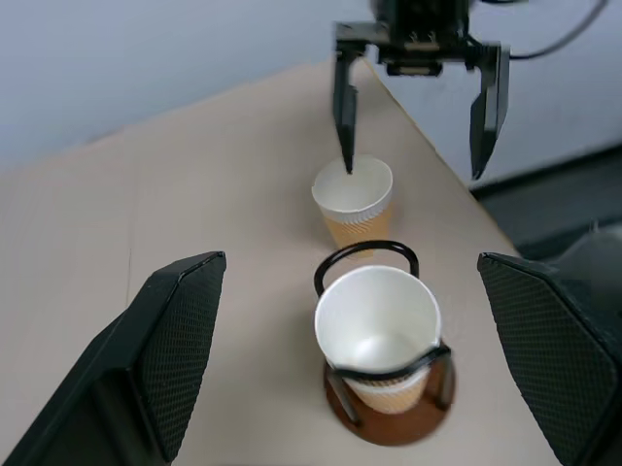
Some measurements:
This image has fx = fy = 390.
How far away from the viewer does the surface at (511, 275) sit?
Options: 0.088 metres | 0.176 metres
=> 0.088 metres
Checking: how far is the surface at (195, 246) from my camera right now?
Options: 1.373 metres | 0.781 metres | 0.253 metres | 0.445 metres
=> 0.445 metres
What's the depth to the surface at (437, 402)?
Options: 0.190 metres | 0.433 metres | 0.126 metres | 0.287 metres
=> 0.287 metres
